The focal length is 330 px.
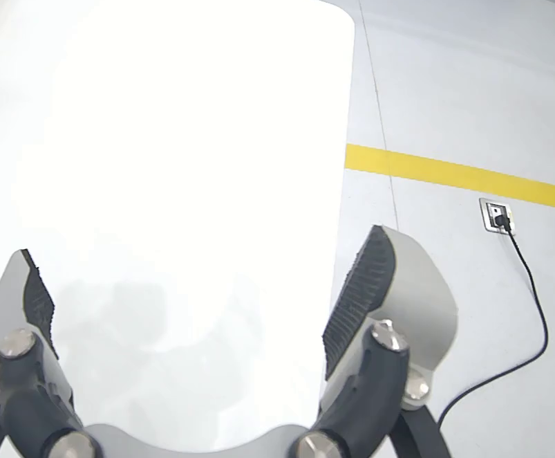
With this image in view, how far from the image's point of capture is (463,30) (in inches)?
63.07

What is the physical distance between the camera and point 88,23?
0.283 m

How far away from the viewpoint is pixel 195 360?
0.210 metres

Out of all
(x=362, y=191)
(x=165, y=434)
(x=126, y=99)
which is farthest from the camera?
(x=362, y=191)

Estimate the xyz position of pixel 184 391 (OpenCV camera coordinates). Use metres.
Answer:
(-0.060, 0.104, 0.202)

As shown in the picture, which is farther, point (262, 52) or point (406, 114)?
point (406, 114)

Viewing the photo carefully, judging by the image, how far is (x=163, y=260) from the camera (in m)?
0.226

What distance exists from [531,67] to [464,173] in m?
0.879

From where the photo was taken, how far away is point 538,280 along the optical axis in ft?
3.705

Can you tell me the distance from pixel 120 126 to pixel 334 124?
0.634ft

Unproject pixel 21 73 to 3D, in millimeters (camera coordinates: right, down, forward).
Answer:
(-222, -133, 242)

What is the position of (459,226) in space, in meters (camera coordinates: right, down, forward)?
(0.520, 0.003, 1.102)

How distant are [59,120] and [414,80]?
1367mm

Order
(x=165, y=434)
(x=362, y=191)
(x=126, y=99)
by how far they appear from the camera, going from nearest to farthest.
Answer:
(x=165, y=434) → (x=126, y=99) → (x=362, y=191)

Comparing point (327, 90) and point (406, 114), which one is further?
point (406, 114)

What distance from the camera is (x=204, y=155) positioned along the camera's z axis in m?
0.267

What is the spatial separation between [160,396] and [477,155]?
1.350m

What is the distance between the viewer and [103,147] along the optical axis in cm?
24.2

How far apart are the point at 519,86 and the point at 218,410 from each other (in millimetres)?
1828

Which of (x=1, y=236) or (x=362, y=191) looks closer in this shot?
(x=1, y=236)

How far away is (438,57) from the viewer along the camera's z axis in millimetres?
1451

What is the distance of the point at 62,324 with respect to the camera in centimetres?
19.1

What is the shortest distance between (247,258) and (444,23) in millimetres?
1800
